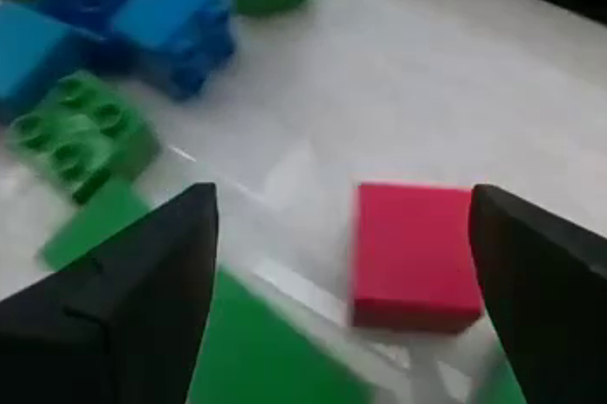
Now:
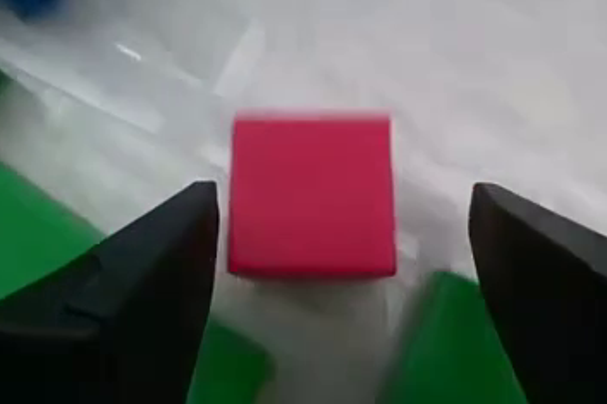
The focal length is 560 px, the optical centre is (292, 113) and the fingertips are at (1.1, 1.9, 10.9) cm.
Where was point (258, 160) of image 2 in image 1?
[374, 216]
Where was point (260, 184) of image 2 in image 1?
[375, 235]
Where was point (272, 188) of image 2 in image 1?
[385, 238]
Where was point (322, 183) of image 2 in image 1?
[422, 237]
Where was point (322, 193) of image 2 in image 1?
[422, 245]
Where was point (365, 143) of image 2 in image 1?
[452, 207]
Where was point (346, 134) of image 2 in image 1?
[438, 200]
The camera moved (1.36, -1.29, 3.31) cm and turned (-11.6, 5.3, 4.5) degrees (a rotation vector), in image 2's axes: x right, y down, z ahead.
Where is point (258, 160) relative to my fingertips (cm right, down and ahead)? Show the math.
Same point in image 1: (374, 216)
Lens distortion: small
Without the rotation = (374, 216) rotated by (11.6, -5.3, -4.5) degrees = (324, 97)
Disparity in x = 324 − 258 = 66 px
Pixels from centre = 324 − 292 = 32 px
Depth = (focal length × move right − pixels from centre × move ahead) / disparity = (560 × 1.36 − 32 × 3.31) / 66 = (761.6 − 105.92) / 66 = 655.68 / 66 = 9.9 cm
Right of the camera = (x − centre x) × depth / focal length = (258 − 292) × 9.9 / 560 = -0.6 cm
Down from the camera = (y − centre y) × depth / focal length = (160 − 113) × 9.9 / 560 = 0.8 cm
Offset = (right, down, depth) − fingertips = (-0.6, 0.8, 9.9) − (1.1, 1.9, 10.9) = (-1.7, -1.1, -1.0) cm
Between the fingers? maybe
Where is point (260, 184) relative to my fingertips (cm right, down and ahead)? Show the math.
Same point in image 1: (375, 235)
Lens distortion: small
Without the rotation = (375, 235) rotated by (11.6, -5.3, -4.5) degrees = (326, 115)
Disparity in y = 115 − 184 = -69 px
Pixels from centre = 115 − 113 = 2 px
Depth = (focal length × move down − pixels from centre × move ahead) / disparity = (560 × (-1.29) − 2 × 3.31) / (-69) = (-722.4 − 6.62) / (-69) = -729.02 / (-69) = 10.6 cm
Right of the camera = (x − centre x) × depth / focal length = (260 − 292) × 10.6 / 560 = -0.6 cm
Down from the camera = (y − centre y) × depth / focal length = (184 − 113) × 10.6 / 560 = 1.3 cm
Offset = (right, down, depth) − fingertips = (-0.6, 1.3, 10.6) − (1.1, 1.9, 10.9) = (-1.7, -0.6, -0.3) cm
Between the fingers? yes
